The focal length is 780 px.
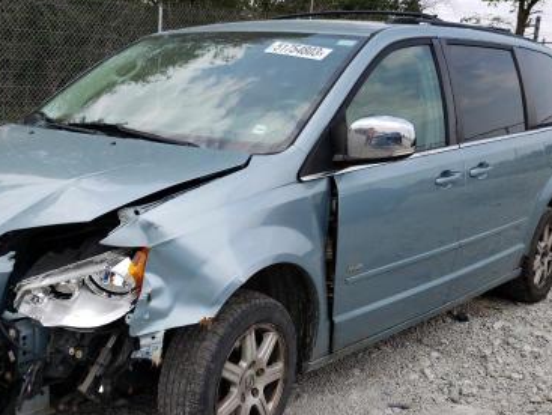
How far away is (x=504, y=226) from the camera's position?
4.83 metres

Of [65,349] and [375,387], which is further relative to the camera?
[375,387]

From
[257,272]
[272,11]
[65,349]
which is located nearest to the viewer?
[65,349]

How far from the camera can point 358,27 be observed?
4.05 meters

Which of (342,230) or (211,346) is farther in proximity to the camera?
(342,230)

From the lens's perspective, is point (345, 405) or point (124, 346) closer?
point (124, 346)

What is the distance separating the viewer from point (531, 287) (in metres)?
5.52

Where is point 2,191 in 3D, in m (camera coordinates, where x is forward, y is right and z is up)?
(2.80, -1.00, 0.06)

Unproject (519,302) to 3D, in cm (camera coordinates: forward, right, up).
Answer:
(568, 173, -68)

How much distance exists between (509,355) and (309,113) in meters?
2.18

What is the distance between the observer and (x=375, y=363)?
4389 millimetres

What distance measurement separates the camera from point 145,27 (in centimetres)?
1149

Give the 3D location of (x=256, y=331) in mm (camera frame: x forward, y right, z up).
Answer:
(3115, -79, -497)

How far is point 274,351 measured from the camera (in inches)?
127

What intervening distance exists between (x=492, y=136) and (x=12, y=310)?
9.92ft

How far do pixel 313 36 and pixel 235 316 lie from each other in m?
1.66

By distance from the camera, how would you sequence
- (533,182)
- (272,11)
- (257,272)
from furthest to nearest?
(272,11) > (533,182) > (257,272)

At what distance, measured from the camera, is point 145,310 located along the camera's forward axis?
8.65 feet

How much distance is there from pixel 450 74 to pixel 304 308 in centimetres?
167

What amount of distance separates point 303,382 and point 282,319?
99 cm

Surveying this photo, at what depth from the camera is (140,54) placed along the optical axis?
4.36m

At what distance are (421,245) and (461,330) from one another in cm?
132

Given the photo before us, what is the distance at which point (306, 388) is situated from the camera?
3.96 m
